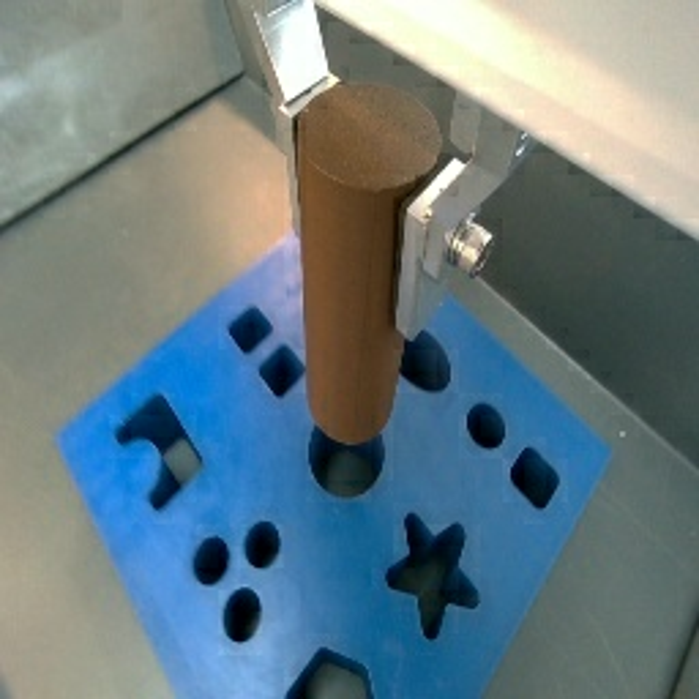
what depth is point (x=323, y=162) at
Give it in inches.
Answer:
4.3 in
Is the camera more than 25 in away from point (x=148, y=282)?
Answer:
no
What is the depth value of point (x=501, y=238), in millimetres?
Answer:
332 mm
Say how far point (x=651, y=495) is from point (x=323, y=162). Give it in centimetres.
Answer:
29.6 cm
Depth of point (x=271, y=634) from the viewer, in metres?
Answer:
0.202 m
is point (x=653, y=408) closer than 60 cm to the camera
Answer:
yes
